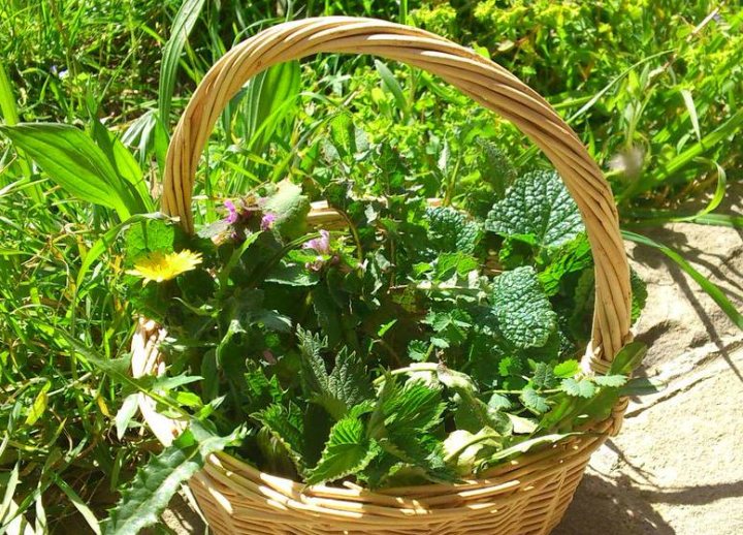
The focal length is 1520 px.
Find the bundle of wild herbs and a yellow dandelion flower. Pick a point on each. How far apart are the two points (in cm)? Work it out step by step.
Bundle of wild herbs: pixel (378, 328), depth ~ 83.4 cm
Yellow dandelion flower: pixel (165, 265), depth ~ 76.1 cm
Offset in the image plane ~ 11.2 cm
Depth offset = 83.4 - 76.1 = 7.3 cm
Distance = sqrt(offset in the image plane**2 + depth offset**2) = sqrt(11.2**2 + 7.3**2) = 13.4 cm
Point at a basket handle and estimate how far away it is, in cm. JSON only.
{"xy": [455, 74], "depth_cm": 71.9}
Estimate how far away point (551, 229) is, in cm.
87.3
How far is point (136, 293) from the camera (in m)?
0.783
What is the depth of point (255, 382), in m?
0.754
